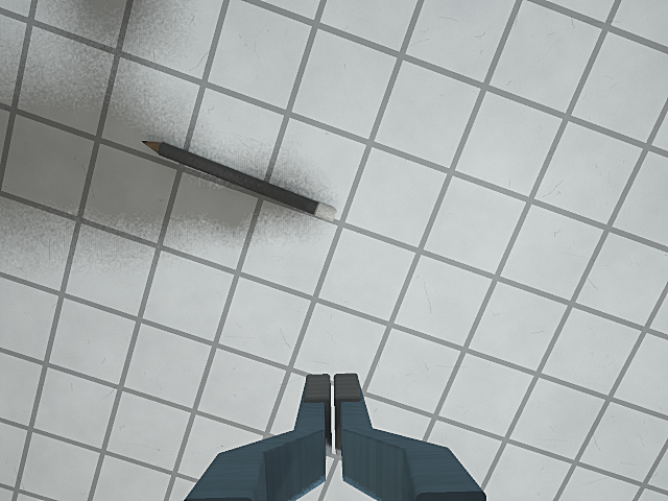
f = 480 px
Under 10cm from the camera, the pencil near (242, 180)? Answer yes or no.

No

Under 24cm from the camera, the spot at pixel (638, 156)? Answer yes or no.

No

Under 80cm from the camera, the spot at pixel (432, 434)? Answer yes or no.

Yes

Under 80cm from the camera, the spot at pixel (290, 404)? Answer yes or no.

Yes

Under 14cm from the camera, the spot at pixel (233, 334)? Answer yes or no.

No

